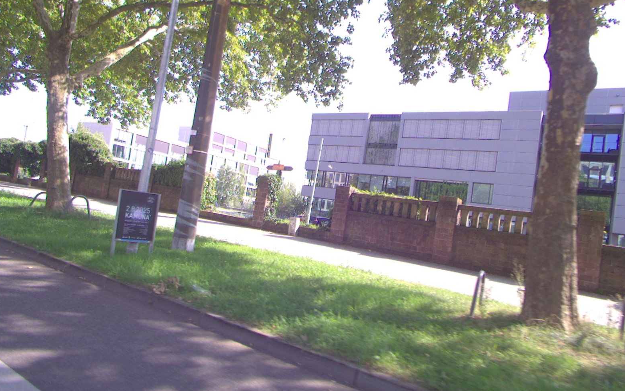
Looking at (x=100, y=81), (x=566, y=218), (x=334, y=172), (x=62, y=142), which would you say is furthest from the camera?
(x=334, y=172)

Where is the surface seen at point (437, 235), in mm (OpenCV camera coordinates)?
(4839, 1475, 14919)

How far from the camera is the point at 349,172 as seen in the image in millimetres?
57080

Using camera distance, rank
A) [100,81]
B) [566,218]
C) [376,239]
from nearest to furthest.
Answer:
[566,218] → [376,239] → [100,81]

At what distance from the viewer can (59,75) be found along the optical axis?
530 inches

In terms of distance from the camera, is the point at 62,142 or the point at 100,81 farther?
the point at 100,81

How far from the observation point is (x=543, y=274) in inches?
211

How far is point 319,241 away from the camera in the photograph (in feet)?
56.2

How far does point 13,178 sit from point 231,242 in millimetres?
33044

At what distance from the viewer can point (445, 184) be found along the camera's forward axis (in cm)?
4885

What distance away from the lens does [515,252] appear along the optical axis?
13.4 metres

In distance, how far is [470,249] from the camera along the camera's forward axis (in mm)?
14289

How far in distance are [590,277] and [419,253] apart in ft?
18.6

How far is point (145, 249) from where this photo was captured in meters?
8.42

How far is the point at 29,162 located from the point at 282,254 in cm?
3527

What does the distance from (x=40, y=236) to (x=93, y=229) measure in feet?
8.70

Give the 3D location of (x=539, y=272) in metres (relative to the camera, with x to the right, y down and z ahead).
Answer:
(3.23, 1.05, 5.39)

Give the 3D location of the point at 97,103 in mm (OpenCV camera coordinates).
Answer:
(-13544, -5581, 26023)

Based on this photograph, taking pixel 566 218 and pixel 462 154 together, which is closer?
pixel 566 218

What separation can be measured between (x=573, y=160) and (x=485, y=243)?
9.35 meters

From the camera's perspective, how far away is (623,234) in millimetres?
38628

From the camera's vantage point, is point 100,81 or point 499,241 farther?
point 100,81

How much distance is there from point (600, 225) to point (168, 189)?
71.4ft
